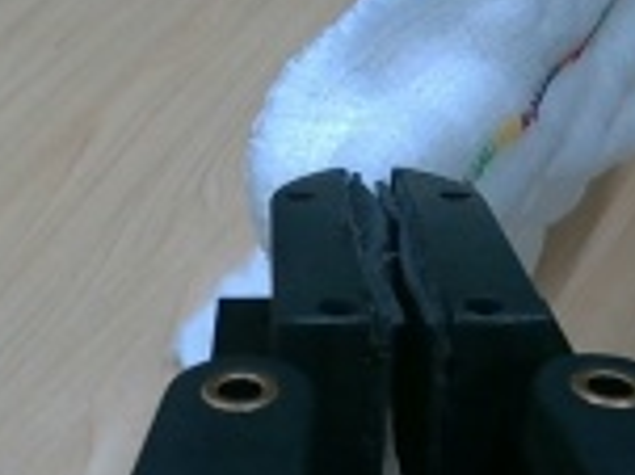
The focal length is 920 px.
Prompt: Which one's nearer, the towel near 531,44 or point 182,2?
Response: The nearer one is the towel near 531,44.

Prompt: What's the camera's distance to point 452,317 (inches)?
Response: Looks like 3.3 inches.

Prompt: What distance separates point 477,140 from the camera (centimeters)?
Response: Looks like 16.0 centimeters.

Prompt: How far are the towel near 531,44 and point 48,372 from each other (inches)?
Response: It comes to 8.4 inches.

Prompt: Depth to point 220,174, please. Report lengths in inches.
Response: I'd say 14.5 inches.

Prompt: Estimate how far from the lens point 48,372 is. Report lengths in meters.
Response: About 0.315 meters from the camera.

